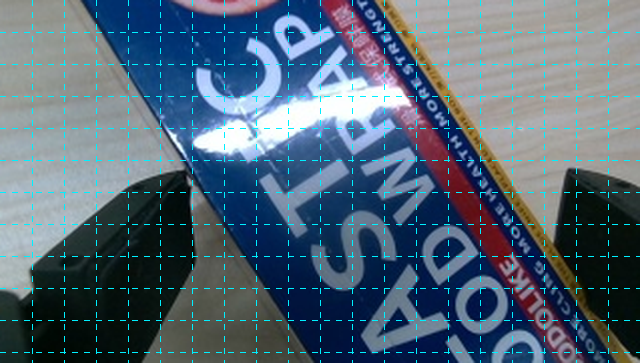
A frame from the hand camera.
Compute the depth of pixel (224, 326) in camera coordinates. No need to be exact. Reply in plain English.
The distance between the lens and pixel (224, 326) is 116 millimetres.

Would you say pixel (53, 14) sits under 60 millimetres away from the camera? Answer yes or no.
no

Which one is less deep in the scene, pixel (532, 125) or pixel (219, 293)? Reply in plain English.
Of pixel (532, 125) and pixel (219, 293), nearest the camera position is pixel (219, 293).

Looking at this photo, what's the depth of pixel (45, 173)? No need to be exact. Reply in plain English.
The picture puts pixel (45, 173) at a depth of 111 millimetres.

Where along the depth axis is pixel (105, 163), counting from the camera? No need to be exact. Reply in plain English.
The z-distance from the camera to pixel (105, 163) is 115 millimetres.

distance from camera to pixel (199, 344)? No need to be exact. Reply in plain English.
Pixel (199, 344) appears at a camera distance of 113 millimetres.

